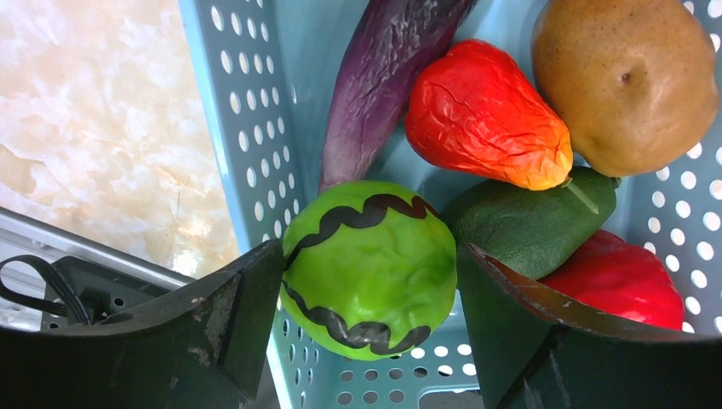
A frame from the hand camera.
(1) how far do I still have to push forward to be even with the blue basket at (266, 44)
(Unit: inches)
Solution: 3.6 inches
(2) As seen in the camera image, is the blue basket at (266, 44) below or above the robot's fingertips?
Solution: above
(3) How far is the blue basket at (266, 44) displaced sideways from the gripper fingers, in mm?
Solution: left by 49 millimeters
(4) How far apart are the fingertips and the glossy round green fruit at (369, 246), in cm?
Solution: 2.2 centimeters
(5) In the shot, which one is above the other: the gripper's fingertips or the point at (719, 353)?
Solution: the gripper's fingertips
